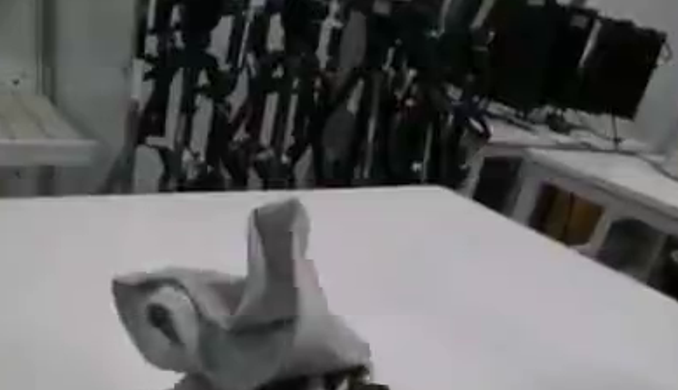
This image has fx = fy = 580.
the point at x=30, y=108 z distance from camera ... 1.085 m
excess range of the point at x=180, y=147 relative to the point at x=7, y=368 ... 0.833 m
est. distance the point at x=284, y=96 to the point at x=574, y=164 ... 0.771 m
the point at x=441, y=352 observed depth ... 0.481 m
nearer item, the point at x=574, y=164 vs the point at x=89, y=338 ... the point at x=89, y=338
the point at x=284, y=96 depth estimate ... 1.378 m
